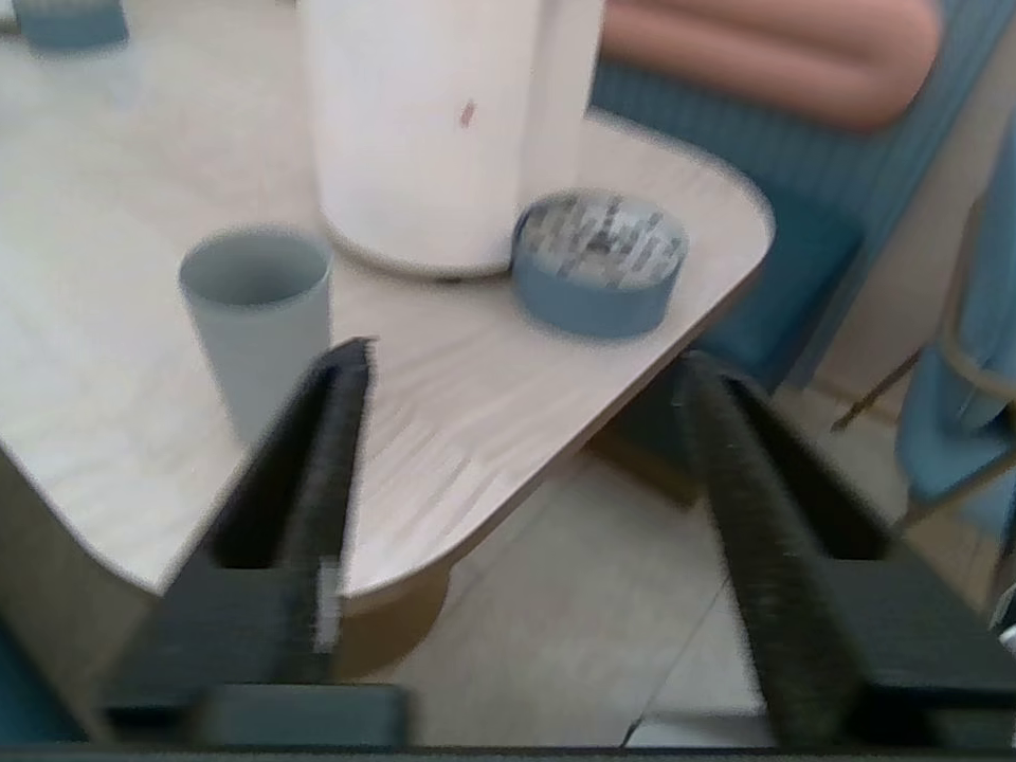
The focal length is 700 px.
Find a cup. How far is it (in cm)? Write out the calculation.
Pixel: (256, 271)
Edge pixels: (204, 350), (329, 302)
Apparent size = sqrt((329 - 204)^2 + (350 - 302)^2) = 134 px
Physical size: about 7.1 cm
Depth = focal length * physical size / apparent size = 700 * 7.1 / 134 = 37.1 cm
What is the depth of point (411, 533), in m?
0.40
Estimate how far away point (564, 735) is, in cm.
112.7
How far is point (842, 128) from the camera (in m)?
1.24
